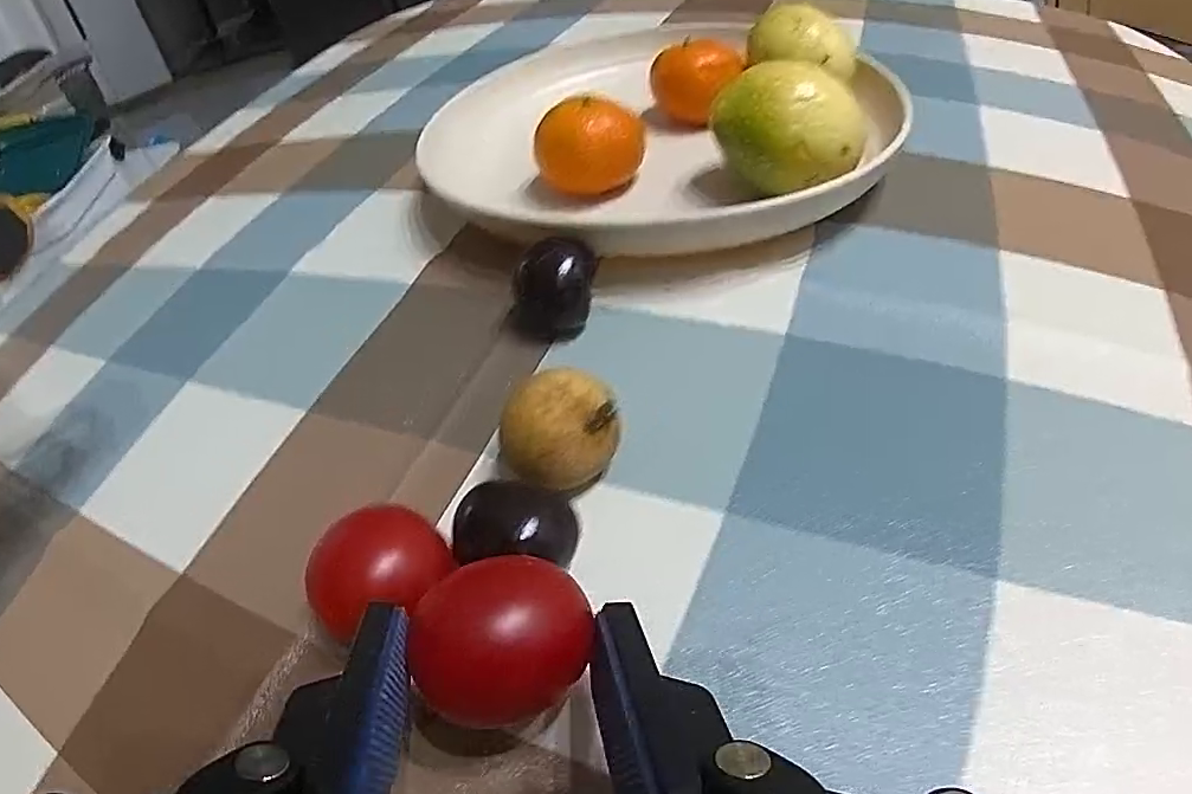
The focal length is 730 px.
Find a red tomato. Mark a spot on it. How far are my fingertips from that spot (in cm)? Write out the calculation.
Where the fingertips would meet: pixel (503, 650), depth ≈ 12.9 cm
Red tomato: pixel (501, 638), depth ≈ 11.8 cm
Forward = object depth - fingertip depth = 11.8 - 12.9 = -1.1 cm
Right of the fingertips ≈ 0.0 cm
Down from the fingertips ≈ -0.5 cm
Straight-line distance = sqrt(forward^2 + right^2 + down^2) = sqrt((-1.1)^2 + 0.0^2 + (-0.5)^2) = 1.2 cm
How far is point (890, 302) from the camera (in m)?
0.191
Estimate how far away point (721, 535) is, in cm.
15.7
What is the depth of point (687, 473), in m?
0.172
